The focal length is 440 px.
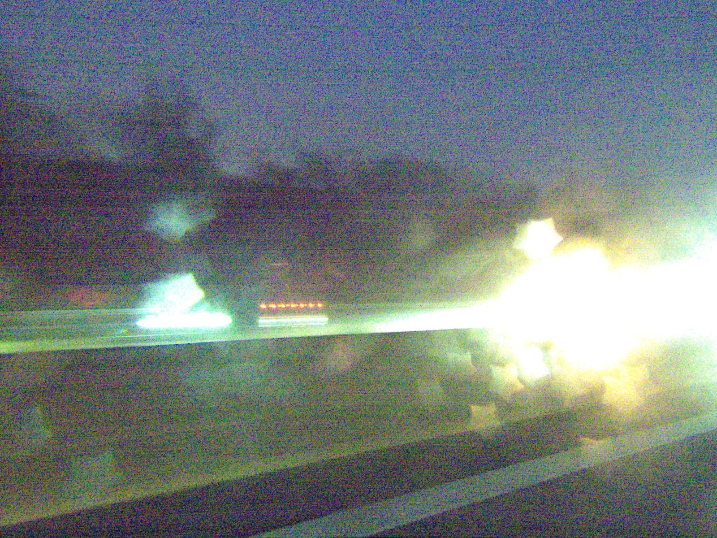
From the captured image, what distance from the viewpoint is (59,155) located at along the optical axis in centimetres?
3554

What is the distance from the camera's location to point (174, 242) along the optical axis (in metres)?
29.4

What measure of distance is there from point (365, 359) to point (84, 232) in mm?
28431

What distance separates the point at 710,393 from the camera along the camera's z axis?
5497mm

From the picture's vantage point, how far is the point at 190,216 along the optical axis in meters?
37.2

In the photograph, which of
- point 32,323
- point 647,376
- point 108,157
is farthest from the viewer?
point 108,157

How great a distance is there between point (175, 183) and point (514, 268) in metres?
34.3

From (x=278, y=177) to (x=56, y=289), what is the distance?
25.6m

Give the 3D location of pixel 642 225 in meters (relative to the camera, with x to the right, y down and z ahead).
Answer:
(26.19, -3.89, 39.27)

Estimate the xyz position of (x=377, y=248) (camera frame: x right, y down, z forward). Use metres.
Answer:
(1.89, -1.92, 42.30)

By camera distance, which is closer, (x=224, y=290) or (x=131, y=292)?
(x=131, y=292)

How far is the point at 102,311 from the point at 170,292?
3520 mm

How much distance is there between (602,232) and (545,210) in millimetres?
16250

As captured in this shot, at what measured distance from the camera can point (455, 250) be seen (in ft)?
151

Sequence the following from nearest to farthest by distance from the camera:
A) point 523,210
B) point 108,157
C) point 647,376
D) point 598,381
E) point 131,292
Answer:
point 598,381
point 647,376
point 131,292
point 108,157
point 523,210

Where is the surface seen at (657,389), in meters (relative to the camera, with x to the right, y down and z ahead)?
(3.99, 1.55, 5.67)

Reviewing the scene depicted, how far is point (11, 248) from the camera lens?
1011 inches

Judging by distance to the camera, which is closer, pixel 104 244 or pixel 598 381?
pixel 598 381

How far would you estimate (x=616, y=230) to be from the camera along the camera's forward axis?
41.1m

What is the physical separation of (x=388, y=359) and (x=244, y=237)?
2807 cm

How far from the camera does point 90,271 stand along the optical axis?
26.4m

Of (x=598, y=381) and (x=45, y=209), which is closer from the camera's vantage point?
(x=598, y=381)

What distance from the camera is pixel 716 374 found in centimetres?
645
